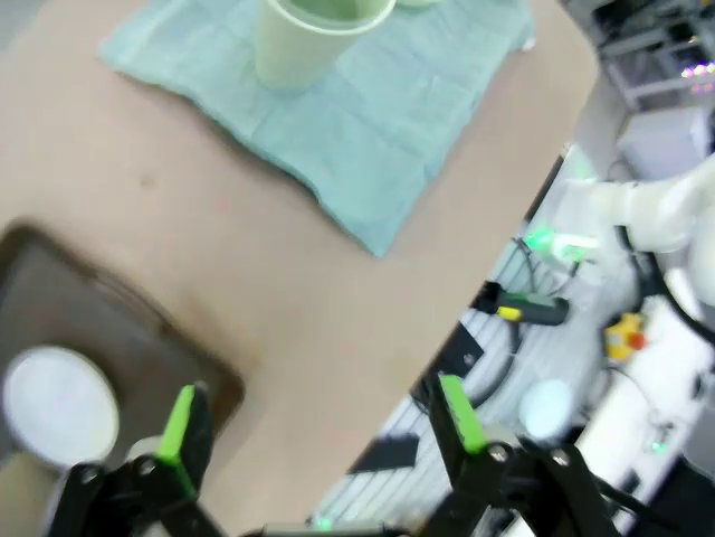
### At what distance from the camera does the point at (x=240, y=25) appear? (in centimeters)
Around 33.5 cm

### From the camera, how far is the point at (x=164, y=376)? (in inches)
Around 14.2 in

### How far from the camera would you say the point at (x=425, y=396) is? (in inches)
Around 24.3 in

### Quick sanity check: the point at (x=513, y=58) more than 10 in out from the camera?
Yes

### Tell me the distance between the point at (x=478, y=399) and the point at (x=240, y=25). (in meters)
Around 0.657 m

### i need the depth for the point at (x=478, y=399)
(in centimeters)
Around 66.3 cm

